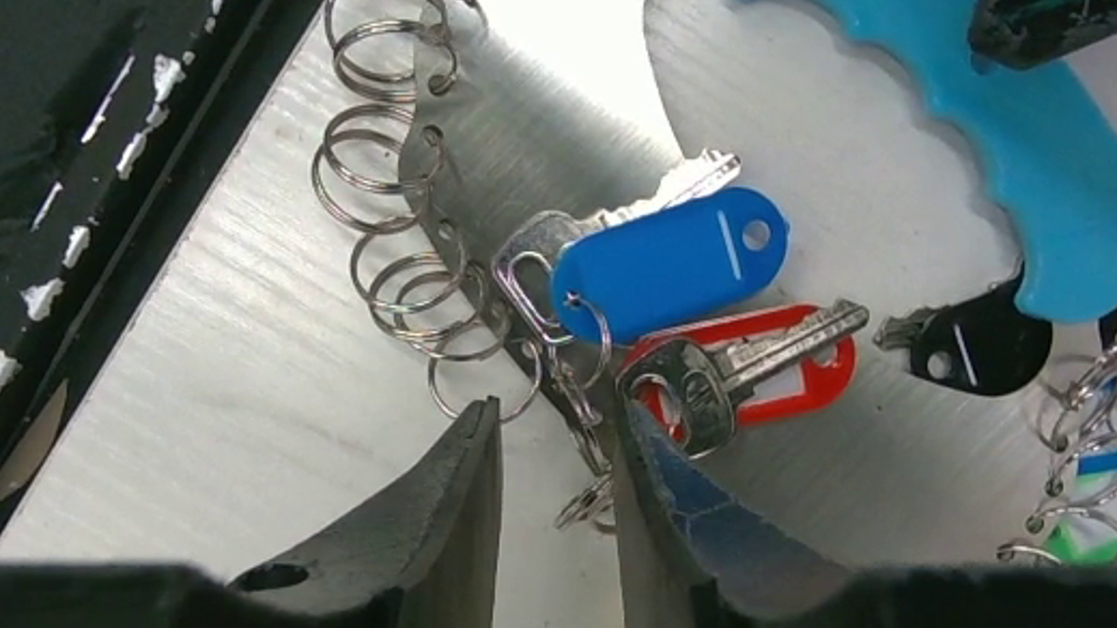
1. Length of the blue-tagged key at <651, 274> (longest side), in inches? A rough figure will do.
2 in.
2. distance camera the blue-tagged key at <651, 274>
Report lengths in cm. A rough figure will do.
16 cm.
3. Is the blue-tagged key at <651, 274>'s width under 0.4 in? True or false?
False.
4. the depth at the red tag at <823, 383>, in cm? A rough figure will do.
17 cm.
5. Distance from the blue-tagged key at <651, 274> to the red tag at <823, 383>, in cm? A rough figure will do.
4 cm.
